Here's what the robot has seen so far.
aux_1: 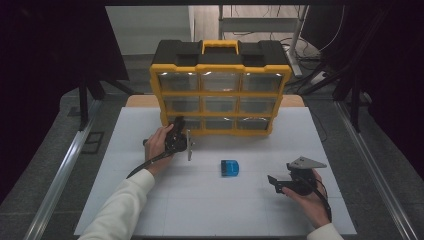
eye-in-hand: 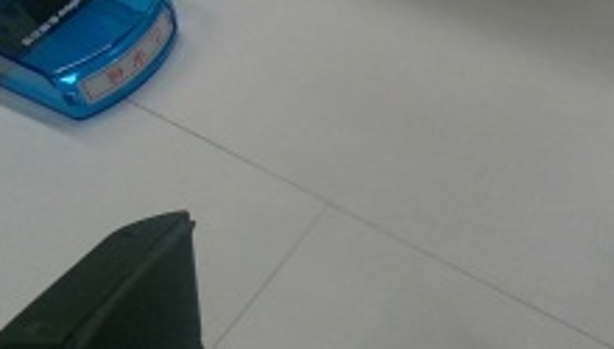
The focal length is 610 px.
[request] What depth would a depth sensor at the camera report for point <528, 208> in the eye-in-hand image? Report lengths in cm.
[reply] 15.2
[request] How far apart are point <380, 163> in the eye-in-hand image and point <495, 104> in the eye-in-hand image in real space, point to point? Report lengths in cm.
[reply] 3.9
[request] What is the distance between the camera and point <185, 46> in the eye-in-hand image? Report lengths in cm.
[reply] 20.7
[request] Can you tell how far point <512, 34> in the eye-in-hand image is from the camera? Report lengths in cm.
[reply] 19.0
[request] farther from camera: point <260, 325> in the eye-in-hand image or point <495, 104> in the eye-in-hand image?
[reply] point <495, 104> in the eye-in-hand image
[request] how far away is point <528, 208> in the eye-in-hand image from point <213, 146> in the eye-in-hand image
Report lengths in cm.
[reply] 9.0
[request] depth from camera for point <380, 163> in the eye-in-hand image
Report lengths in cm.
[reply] 16.8
